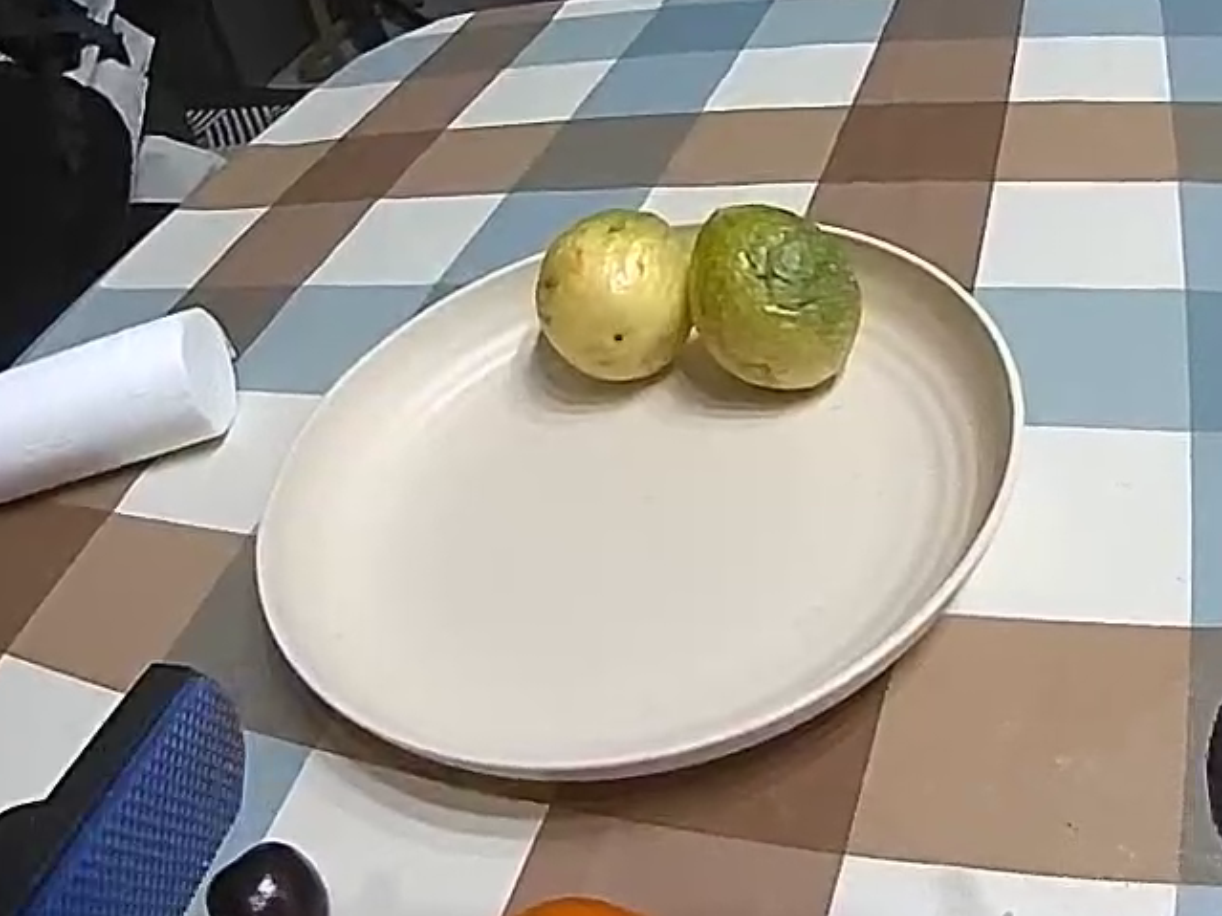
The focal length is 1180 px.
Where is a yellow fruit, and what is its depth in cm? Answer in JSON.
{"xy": [611, 297], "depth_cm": 31.3}
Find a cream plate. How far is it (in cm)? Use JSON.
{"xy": [482, 666], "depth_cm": 25.9}
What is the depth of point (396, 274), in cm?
42.6
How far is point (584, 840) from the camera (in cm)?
22.4
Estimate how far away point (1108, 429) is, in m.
0.29
